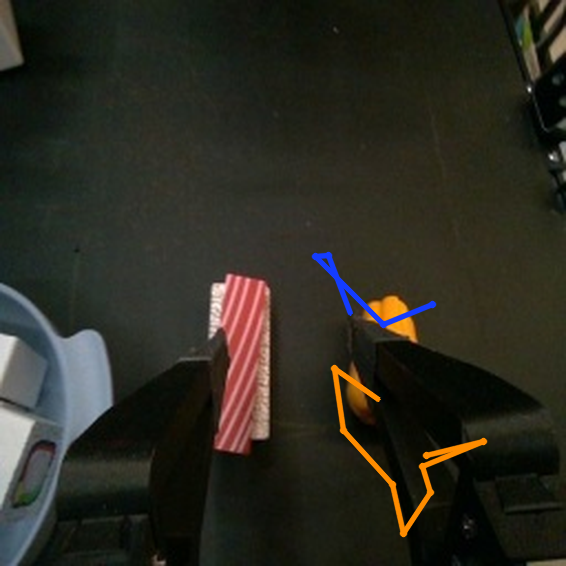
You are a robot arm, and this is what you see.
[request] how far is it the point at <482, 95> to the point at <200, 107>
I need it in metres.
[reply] roughly 0.212 m
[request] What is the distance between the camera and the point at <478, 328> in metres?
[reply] roughly 0.220 m
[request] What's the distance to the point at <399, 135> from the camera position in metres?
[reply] roughly 0.246 m
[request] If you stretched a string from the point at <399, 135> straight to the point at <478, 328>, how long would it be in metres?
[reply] roughly 0.112 m
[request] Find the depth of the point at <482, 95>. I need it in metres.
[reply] roughly 0.263 m
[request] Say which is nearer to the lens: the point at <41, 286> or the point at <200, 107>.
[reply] the point at <41, 286>
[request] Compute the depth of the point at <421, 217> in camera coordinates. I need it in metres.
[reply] roughly 0.233 m
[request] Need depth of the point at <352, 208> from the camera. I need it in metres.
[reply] roughly 0.229 m
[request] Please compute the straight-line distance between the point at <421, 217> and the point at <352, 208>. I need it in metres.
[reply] roughly 0.048 m
